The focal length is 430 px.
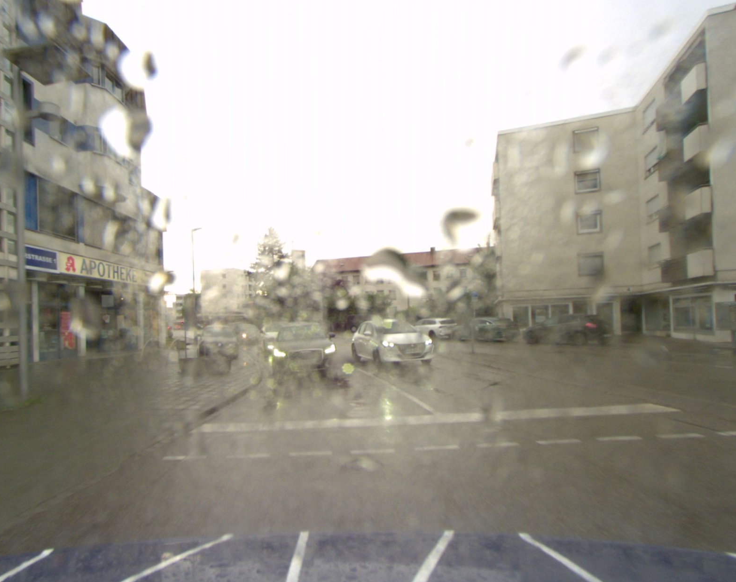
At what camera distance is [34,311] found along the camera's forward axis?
554 inches

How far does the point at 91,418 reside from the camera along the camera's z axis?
6.50 meters

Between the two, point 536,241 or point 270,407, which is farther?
point 536,241

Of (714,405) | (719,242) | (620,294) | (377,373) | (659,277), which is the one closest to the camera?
(714,405)

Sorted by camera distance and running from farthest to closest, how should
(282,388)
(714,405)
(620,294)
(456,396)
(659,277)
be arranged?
1. (620,294)
2. (659,277)
3. (282,388)
4. (456,396)
5. (714,405)

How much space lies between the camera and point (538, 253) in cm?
3158

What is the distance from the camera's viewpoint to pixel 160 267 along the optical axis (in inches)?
935

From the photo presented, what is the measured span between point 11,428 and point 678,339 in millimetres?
29059

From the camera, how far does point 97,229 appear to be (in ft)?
59.3

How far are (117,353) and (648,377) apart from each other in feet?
69.7

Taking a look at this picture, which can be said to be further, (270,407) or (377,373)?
(377,373)

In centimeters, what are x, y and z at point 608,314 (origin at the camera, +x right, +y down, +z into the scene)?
(1632, 176, 3278)

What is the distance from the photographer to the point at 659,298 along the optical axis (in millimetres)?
27749

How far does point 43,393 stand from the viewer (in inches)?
335

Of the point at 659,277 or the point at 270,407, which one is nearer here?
the point at 270,407

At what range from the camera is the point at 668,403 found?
7.30m

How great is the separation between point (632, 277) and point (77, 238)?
3187 cm

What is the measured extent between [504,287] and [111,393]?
3232 centimetres

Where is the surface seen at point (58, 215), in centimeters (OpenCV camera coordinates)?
(-1242, -303, 1560)

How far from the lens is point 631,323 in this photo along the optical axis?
113 feet

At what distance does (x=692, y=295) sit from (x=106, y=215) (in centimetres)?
2867

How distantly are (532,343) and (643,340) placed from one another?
6708 millimetres

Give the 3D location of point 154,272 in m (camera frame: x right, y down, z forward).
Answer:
(-12.28, -1.05, 22.89)
